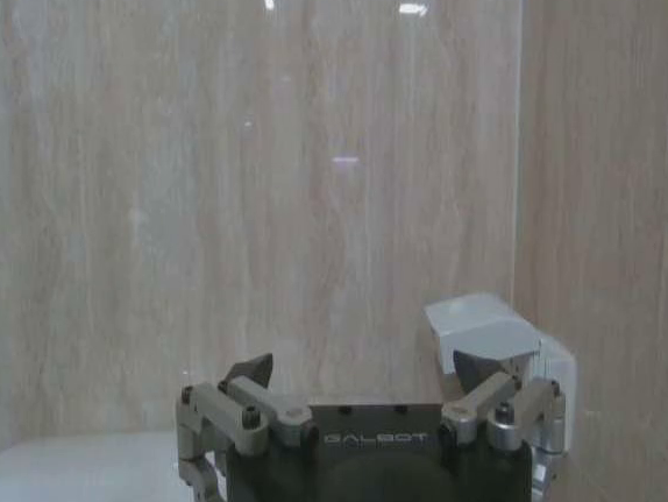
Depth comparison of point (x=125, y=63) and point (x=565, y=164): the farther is point (x=125, y=63).
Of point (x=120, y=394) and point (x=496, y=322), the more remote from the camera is point (x=120, y=394).
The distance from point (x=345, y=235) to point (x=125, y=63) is 327 mm.
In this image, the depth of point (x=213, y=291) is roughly 525 mm.
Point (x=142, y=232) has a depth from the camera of 517 mm.
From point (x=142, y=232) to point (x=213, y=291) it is 111 mm.
